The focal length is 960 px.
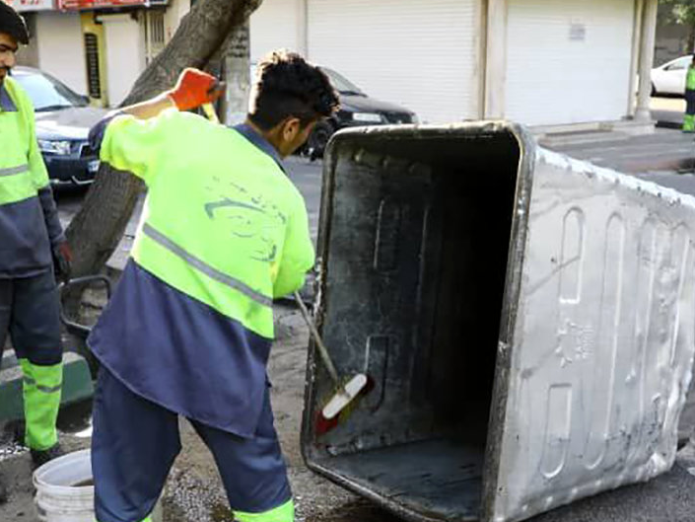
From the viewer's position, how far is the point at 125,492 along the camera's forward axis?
269cm

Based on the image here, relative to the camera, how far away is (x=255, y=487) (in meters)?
2.80

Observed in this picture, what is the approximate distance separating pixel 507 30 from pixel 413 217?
45.1 ft

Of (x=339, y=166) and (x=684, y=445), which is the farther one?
(x=684, y=445)

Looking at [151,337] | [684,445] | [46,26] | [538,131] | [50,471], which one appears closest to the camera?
[151,337]

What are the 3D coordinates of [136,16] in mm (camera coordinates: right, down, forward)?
(-4828, -5588, 22128)

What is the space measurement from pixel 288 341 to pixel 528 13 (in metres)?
13.0

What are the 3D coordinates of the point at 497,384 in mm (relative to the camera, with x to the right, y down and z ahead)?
(450, 371, 2898)

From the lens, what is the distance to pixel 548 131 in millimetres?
17771

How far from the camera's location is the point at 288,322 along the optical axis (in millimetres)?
5954

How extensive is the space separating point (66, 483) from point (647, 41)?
18.6 metres

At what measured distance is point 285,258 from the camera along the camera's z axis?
2.78 metres

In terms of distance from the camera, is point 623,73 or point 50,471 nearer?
point 50,471

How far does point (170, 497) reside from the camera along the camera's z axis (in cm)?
369

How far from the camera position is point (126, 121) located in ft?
9.08

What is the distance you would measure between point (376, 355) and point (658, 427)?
1122 mm

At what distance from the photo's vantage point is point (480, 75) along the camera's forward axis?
55.3 ft

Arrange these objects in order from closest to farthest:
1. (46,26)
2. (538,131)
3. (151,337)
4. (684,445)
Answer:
(151,337), (684,445), (538,131), (46,26)

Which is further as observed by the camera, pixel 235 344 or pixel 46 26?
pixel 46 26

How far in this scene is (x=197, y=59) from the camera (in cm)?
540

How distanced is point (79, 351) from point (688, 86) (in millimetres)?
16634

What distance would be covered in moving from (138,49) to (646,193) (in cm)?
2058

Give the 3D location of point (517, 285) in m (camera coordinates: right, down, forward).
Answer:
(0.50, 0.07, 2.84)
